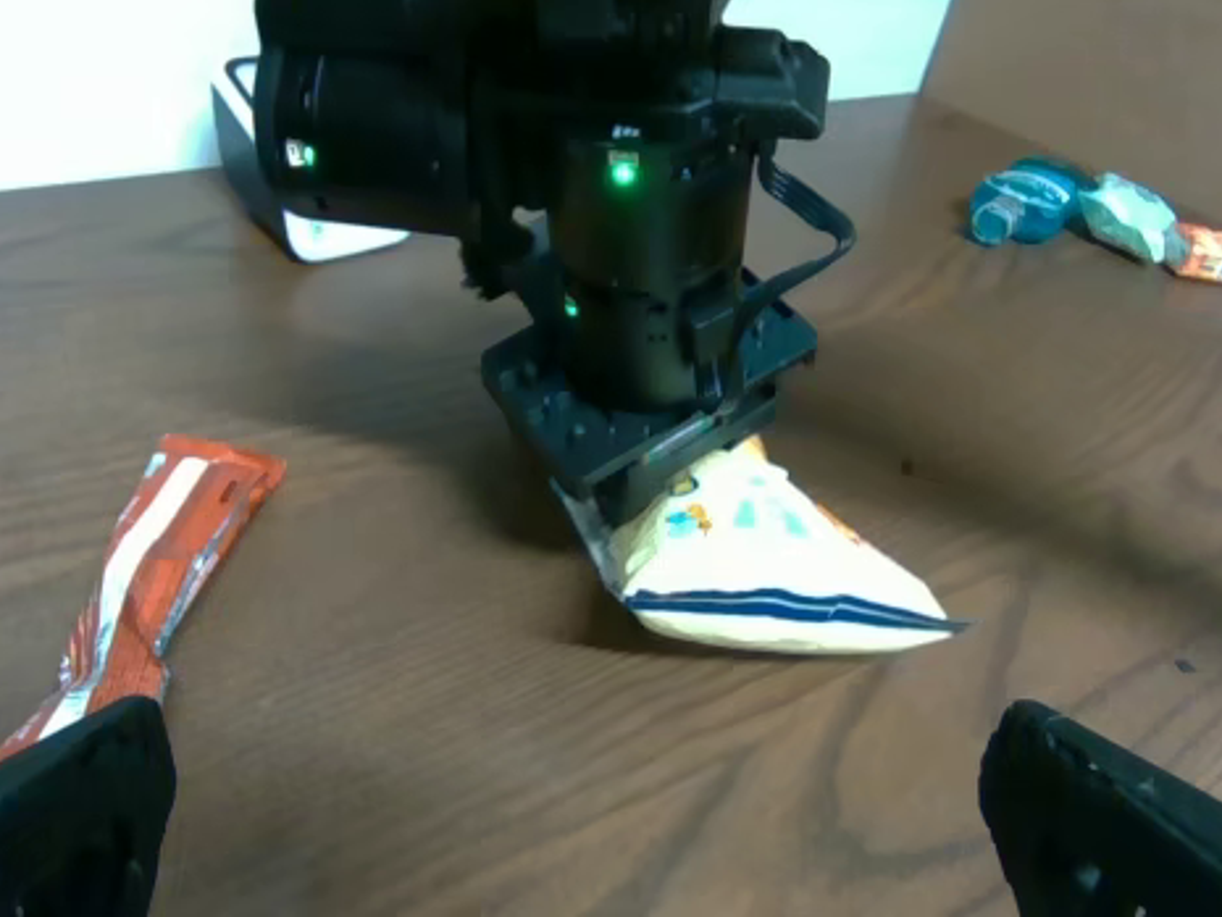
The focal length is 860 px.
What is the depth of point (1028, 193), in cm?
70.4
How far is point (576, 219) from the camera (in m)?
0.219
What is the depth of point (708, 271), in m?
0.239
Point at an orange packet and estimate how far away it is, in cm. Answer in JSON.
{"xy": [206, 484], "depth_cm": 35.6}
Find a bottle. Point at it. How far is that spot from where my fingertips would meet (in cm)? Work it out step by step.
Where the fingertips would meet: pixel (562, 747), depth ≈ 9.5 cm
Bottle: pixel (1023, 206), depth ≈ 69.2 cm
Forward = object depth − fingertip depth = 69.2 − 9.5 = 59.7 cm
Right of the fingertips ≈ 37.0 cm
Down from the fingertips ≈ -22.9 cm
Distance = √(forward² + right² + down²) = √(59.7² + 37.0² + (-22.9)²) = 73.9 cm
